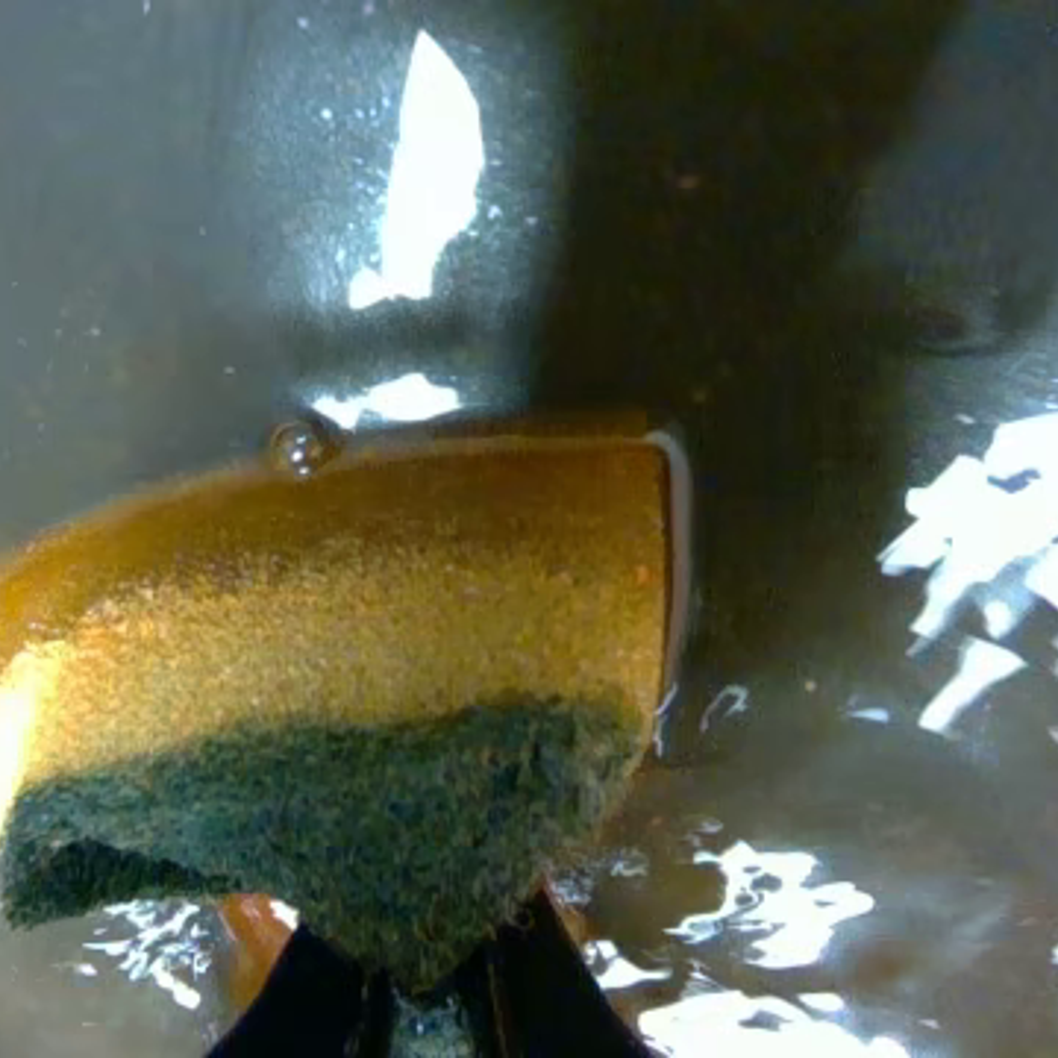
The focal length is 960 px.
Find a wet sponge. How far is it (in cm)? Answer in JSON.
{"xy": [333, 662], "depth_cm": 7.2}
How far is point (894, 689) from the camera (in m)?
0.078
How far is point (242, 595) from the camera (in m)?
0.075
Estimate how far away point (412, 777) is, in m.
0.069
